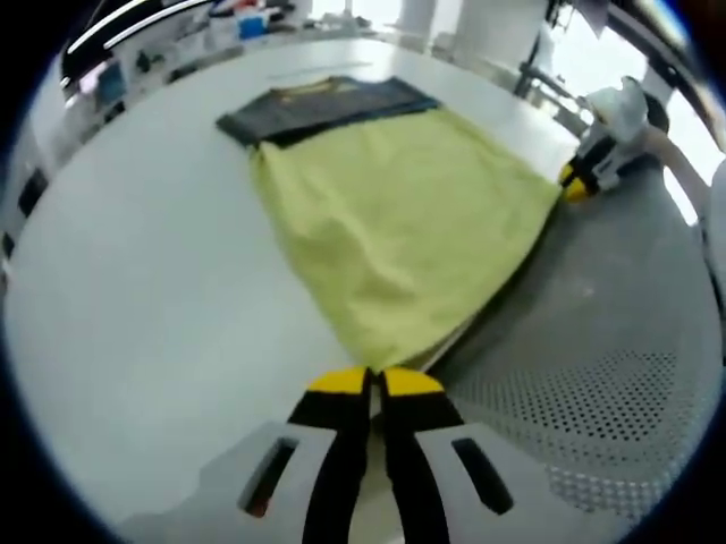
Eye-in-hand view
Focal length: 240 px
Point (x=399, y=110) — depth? 30.2 centimeters
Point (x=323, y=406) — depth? 7.6 centimeters
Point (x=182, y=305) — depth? 13.3 centimeters
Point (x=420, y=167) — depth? 23.2 centimeters
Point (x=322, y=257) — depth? 15.9 centimeters
